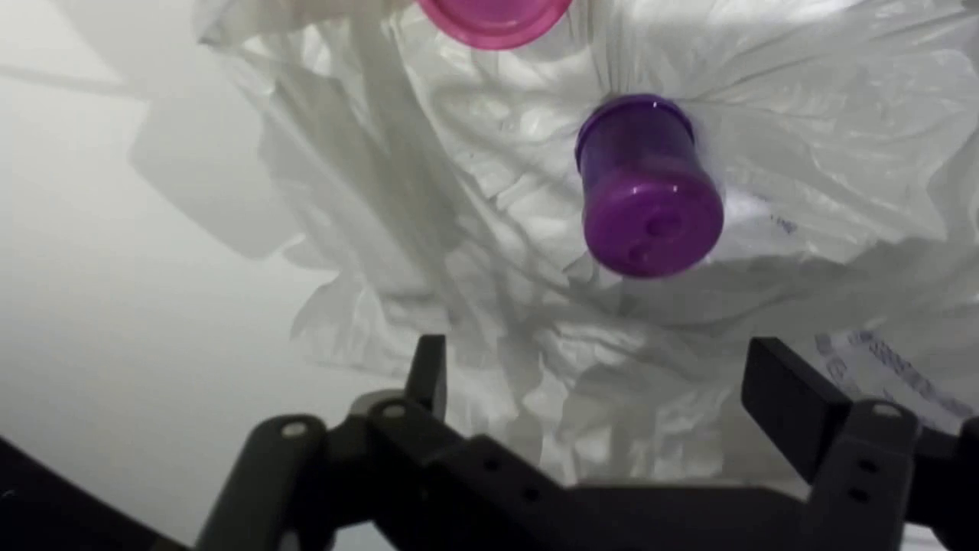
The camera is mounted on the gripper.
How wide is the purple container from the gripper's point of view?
I'd put it at 41 mm.

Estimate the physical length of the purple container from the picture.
69 mm.

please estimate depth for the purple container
Estimated at 178 mm.

